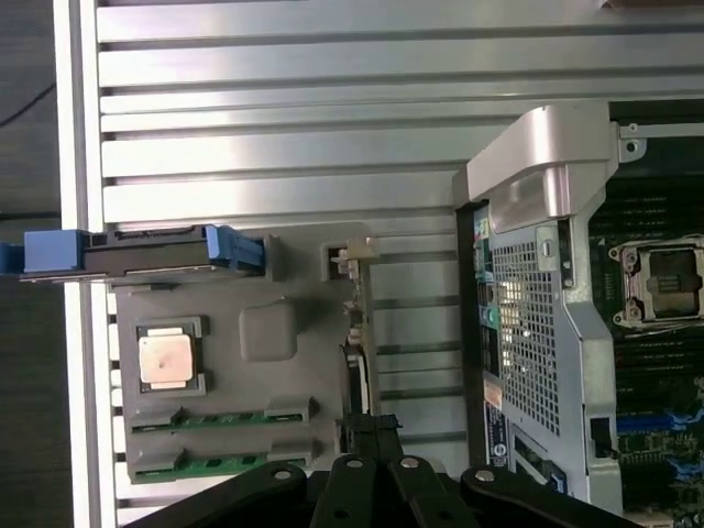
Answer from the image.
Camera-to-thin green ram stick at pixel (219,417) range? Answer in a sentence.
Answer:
In camera coordinates, the thin green ram stick at pixel (219,417) has a depth of 35.8 centimetres.
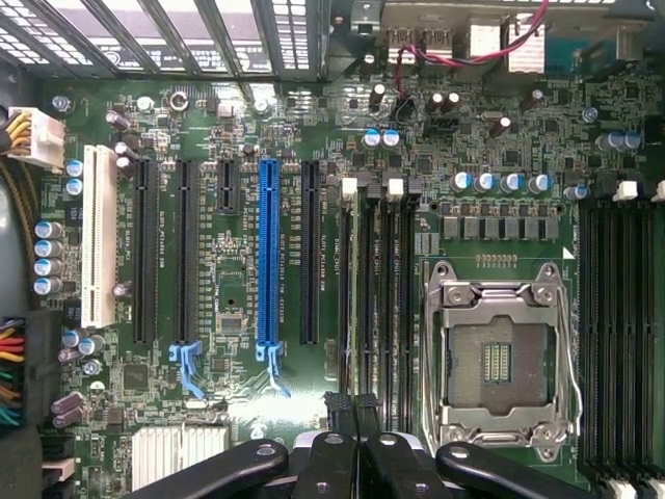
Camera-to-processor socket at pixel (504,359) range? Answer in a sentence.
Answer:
In camera coordinates, the processor socket at pixel (504,359) has a depth of 20.8 centimetres.
